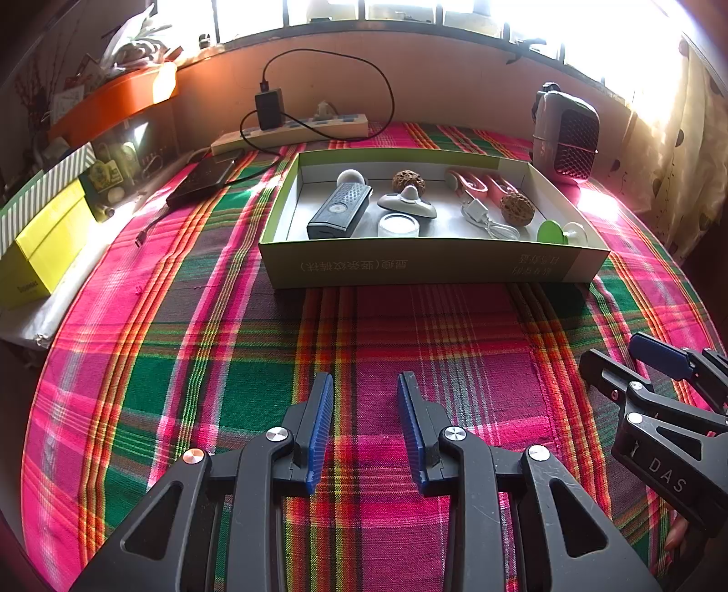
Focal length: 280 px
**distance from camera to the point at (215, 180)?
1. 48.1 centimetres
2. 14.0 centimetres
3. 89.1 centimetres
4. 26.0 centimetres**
4

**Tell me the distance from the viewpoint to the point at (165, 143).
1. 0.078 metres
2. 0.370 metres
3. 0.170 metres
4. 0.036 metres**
2

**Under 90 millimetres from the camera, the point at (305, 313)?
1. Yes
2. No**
2

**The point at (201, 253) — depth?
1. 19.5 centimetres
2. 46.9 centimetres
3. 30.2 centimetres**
1

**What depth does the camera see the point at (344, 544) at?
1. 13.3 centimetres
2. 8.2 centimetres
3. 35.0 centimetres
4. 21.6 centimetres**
2

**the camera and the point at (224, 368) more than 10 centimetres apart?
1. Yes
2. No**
1

